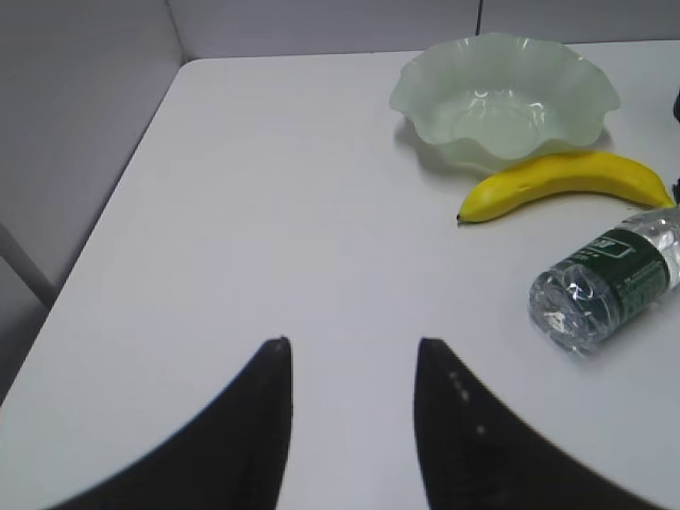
Input: Where in the image do you see the banana, and how far from the camera (in inches)? Answer in JSON.
Output: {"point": [563, 182], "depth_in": 18.6}
Input: I need to know: is point <159, 247> nearer the camera than point <193, 102> is? Answer in JSON.
Output: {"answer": true}
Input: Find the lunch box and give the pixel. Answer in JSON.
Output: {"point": null}
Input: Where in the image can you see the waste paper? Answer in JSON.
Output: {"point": null}
Input: Point to the bottle, then give the depth in inches. Answer in JSON.
Output: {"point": [612, 295], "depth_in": 13.6}
